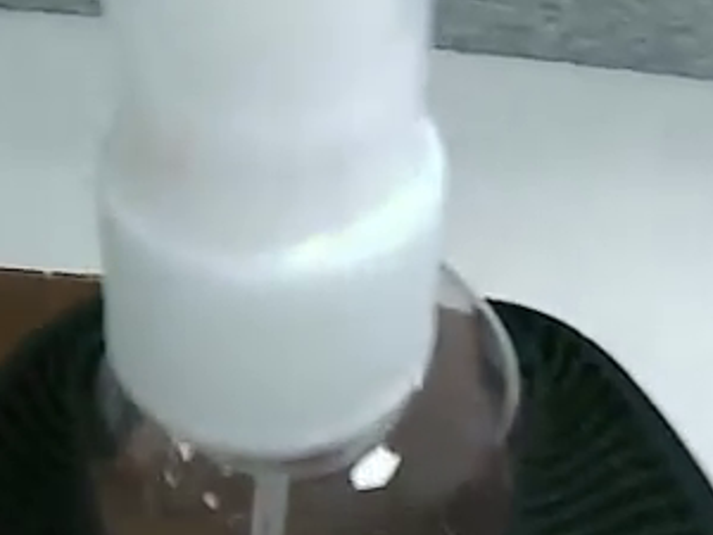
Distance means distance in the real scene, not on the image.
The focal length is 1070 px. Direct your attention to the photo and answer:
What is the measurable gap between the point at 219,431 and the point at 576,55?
0.569 feet

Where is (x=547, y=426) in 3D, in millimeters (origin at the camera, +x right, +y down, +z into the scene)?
(19, 16, 108)

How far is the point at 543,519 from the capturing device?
96mm

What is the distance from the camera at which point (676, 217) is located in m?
0.25

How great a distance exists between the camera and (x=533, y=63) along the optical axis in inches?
10.86

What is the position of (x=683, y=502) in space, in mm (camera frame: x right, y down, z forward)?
(28, 20, 95)

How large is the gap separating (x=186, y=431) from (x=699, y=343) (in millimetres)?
156

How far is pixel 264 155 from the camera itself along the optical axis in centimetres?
8.2

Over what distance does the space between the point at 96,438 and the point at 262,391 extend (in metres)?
0.02

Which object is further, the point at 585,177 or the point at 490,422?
the point at 585,177

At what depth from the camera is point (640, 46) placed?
24.3 centimetres

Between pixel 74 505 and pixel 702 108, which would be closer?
pixel 74 505

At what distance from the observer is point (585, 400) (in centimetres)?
11.0

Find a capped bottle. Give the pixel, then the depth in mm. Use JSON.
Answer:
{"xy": [260, 153], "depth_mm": 82}

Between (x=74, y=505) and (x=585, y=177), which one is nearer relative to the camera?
(x=74, y=505)

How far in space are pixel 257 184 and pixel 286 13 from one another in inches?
0.54

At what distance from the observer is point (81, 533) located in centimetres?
9.6

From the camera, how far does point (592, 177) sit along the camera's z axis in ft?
0.84
